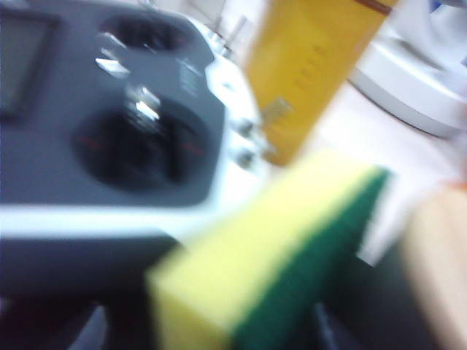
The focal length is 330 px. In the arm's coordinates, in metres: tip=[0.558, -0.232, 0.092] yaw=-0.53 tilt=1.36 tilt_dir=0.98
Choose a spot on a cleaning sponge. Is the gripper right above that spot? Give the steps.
Cleaning sponge: pixel (236, 291)
Spot straight below the gripper: (207, 308)
Offset right in the picture ~ 0.003 m
Offset up in the picture ~ -0.005 m (as if seen from straight overhead; perspective puts the point's pixel above the landing spot)
Picture right, in the arm's axes = (cos(yaw), sin(yaw)) = (cos(-0.53), sin(-0.53)) = (0.863, -0.506)
Picture up, in the arm's axes = (-sin(yaw), cos(yaw)) = (0.506, 0.863)
Move = offset right * picture right + offset up * picture up = 0.003 * (0.863, -0.506) + (-0.005) * (0.506, 0.863) = (0.000, -0.006) m
Target = tip + move = (0.558, -0.232) + (0.000, -0.006) = (0.558, -0.238) m
Length of the move = sqrt(0.000**2 + (-0.006)**2) = 0.006 m
Lined up (within 0.02 m)? 0.006 < 0.02, so yes
